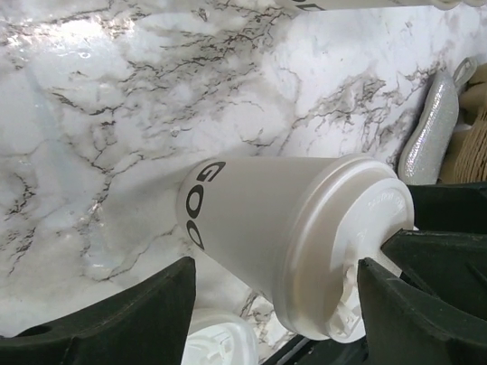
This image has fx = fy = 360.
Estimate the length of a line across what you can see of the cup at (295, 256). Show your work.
Physical size ≈ 8.0 cm
Endpoints: (294, 158), (297, 332)
Size in the image = sqrt((297 - 294)^2 + (332 - 158)^2) = 174 px
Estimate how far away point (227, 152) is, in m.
0.24
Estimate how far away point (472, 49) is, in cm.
48.4
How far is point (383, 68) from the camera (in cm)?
34.2
